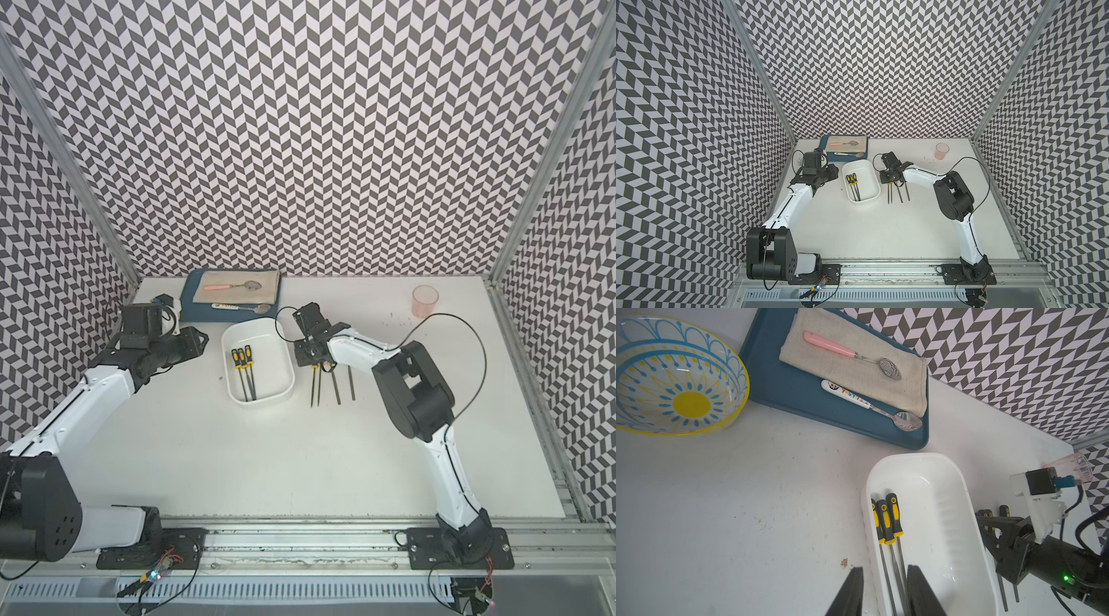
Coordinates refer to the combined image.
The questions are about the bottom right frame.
Q: In the gripper's own frame, where vertically is the blue tray at 787,388 compared with the gripper's line of pointing? Measure in cm.
A: up 7.4
Q: is the gripper right of the blue tray at 787,388
Yes or no?
A: yes
Q: How far does the hand have to reach forward to get level with the blue tray at 787,388? Measure in cm.
A: 24.1
